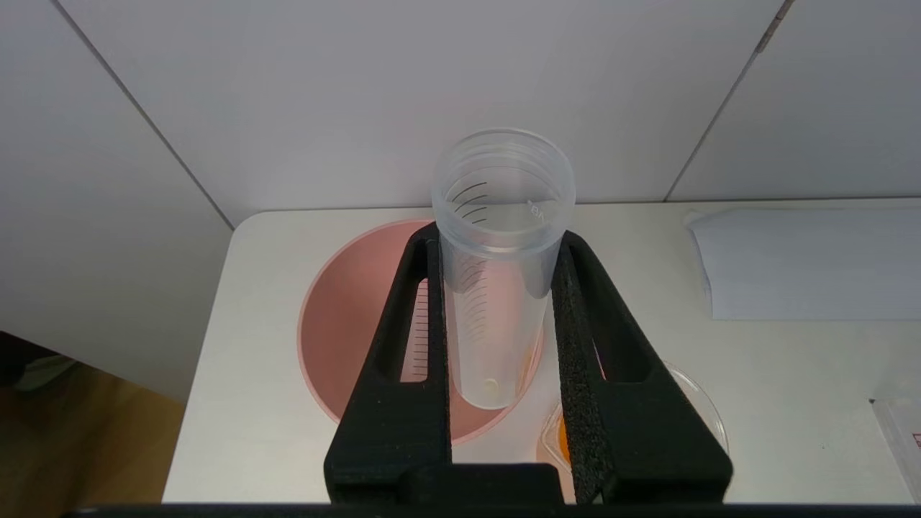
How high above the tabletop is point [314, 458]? 0 mm
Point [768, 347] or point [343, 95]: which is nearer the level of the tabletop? point [768, 347]
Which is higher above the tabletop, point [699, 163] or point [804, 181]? point [699, 163]
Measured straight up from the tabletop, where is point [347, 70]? 145 mm
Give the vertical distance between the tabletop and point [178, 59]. 158 mm
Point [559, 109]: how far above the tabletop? 107 mm
